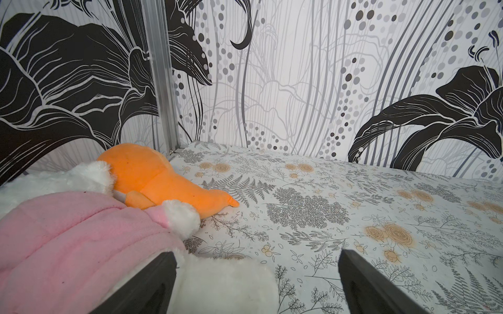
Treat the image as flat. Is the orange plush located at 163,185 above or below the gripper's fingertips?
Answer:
In the image, the orange plush located at 163,185 is above the gripper's fingertips.
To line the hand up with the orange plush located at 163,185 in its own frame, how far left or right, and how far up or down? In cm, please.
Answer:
You'd move 13.2 cm to the left and 6.0 cm down.
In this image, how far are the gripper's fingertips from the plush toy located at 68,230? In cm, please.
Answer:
My estimate: 14.8 cm.
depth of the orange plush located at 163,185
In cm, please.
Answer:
Maybe 25.6 cm.
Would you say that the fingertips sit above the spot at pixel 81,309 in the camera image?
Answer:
Yes.
